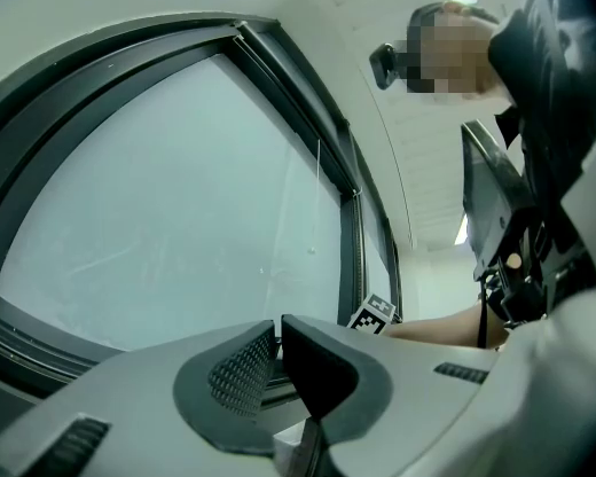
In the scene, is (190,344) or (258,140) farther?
(258,140)

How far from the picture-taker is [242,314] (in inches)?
11.25

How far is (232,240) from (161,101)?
0.291m

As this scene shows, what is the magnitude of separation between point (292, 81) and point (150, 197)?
0.537 metres

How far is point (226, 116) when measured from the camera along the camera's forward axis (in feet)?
1.076

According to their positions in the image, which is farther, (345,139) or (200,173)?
(345,139)

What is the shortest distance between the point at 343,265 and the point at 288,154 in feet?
1.574

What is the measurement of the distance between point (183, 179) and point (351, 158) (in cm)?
112.8

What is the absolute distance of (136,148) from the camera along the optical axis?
17.0 centimetres

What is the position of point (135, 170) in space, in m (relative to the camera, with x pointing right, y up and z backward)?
(-0.222, 0.096, -0.169)

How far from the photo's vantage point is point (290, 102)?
1.598ft

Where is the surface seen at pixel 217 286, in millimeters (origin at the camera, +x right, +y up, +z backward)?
(-130, -78, -256)

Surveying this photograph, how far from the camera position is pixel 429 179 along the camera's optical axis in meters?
1.998

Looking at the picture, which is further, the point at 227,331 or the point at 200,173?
the point at 200,173

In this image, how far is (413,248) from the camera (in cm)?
337.0

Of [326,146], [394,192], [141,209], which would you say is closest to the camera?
[141,209]

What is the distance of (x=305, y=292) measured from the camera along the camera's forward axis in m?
0.469

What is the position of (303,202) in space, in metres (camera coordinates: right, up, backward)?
(0.018, 0.116, -0.550)

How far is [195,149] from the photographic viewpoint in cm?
25.5

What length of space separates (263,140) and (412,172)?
2.235m

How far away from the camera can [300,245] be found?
0.490m

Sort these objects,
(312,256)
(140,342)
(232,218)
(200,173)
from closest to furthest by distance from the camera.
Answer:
(140,342)
(200,173)
(232,218)
(312,256)

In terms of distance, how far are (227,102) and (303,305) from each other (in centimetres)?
56.0
